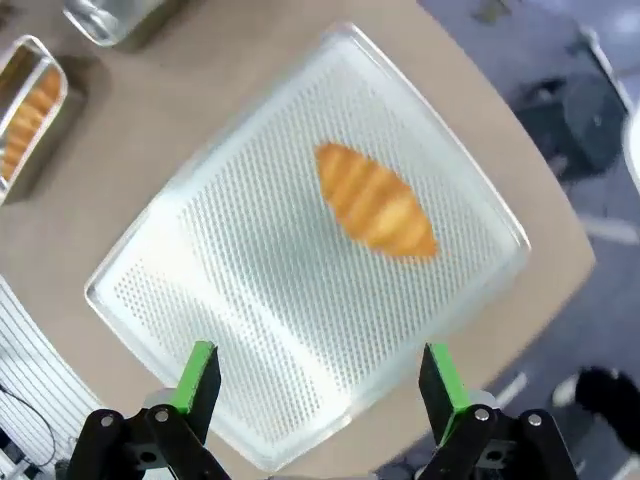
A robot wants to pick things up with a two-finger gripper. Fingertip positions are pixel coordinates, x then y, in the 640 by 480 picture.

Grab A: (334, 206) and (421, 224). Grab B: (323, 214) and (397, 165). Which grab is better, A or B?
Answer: B

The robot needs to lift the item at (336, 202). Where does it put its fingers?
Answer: [[333, 233], [410, 177]]

